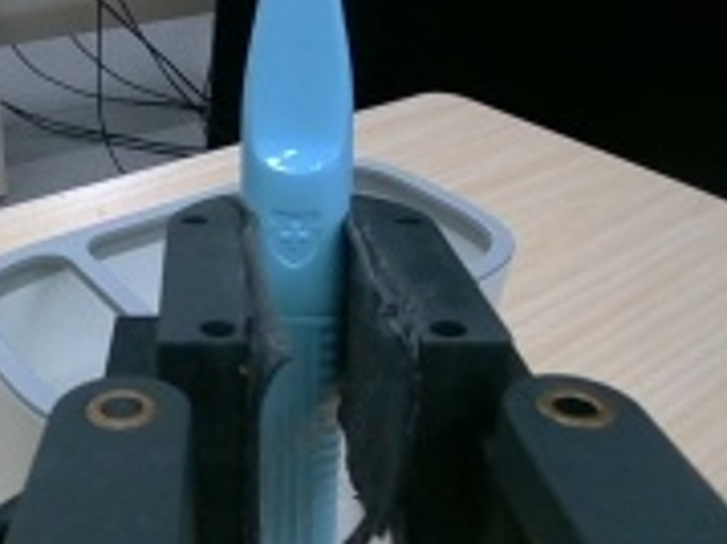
Give me the range from the camera to the point at x=180, y=91. Answer in centimeters. No need to be exact.
221 centimeters
For this image, is the point at x=123, y=517 less than 10 centimeters away from the camera? Yes or no?
yes
What's the distance to the point at x=298, y=468 from the camera position? Answer in centimeters. No need to be exact.
11 centimeters
Give me the depth of the point at x=452, y=440. Answer in centimeters. No need to be exact.
8 centimeters
How far from the camera would you say the point at x=623, y=464 is? Answer in centimeters. No need to be exact.
7 centimeters
So how far away from us is the point at x=67, y=351 in this picture? Answer in centimeters. No need to be exact.
23 centimeters
